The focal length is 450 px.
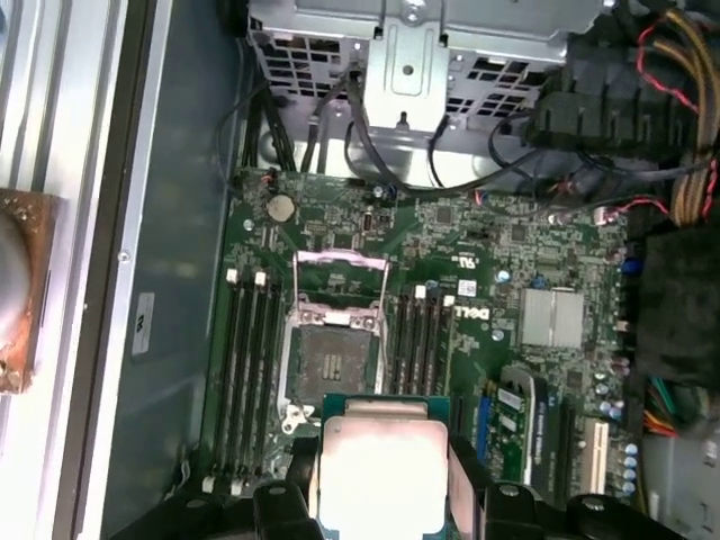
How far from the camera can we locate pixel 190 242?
27.3cm

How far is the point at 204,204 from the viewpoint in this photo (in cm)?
28.9

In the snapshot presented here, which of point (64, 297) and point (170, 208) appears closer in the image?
point (170, 208)

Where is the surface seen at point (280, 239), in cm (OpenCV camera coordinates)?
(-5.8, -2.7, 33.6)

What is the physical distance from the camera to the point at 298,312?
32.9cm

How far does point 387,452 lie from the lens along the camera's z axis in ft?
0.486

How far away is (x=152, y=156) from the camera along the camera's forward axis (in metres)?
0.192

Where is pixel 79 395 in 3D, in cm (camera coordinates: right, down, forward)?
(-11.3, 4.9, 17.9)

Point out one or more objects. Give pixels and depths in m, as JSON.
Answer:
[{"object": "open CPU socket", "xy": [334, 361], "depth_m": 0.329}, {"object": "green motherboard", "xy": [506, 242], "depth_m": 0.339}]

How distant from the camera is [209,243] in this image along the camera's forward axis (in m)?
0.308

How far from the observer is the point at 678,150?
274mm

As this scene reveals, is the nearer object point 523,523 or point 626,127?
point 523,523

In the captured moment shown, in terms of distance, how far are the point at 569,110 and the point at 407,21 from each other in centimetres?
11.1

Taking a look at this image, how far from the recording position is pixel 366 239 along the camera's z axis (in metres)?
0.338

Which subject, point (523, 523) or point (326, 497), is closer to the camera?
point (523, 523)

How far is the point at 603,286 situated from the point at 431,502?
259 millimetres

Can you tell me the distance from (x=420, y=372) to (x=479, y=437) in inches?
2.49

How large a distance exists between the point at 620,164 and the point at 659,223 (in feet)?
0.173
